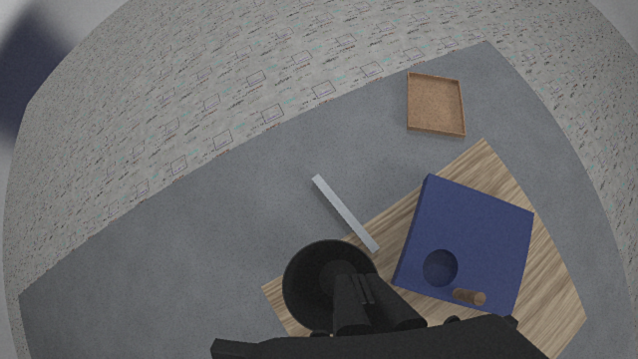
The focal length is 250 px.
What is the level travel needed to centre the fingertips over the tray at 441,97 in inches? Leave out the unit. 9.7
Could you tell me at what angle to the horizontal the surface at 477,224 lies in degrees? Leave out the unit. 0
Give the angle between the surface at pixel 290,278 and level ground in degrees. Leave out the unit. 88
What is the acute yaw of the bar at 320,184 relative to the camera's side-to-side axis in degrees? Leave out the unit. 53
